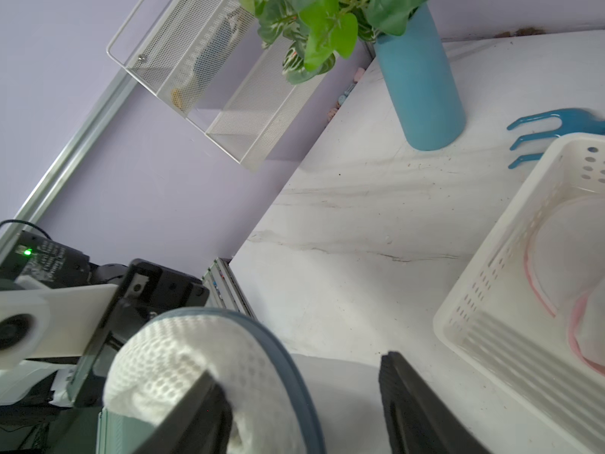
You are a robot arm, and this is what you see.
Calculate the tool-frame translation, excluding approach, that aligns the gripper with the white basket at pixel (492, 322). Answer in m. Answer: right: 0.228 m, down: 0.155 m
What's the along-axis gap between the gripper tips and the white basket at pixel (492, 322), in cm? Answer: 16.7 cm
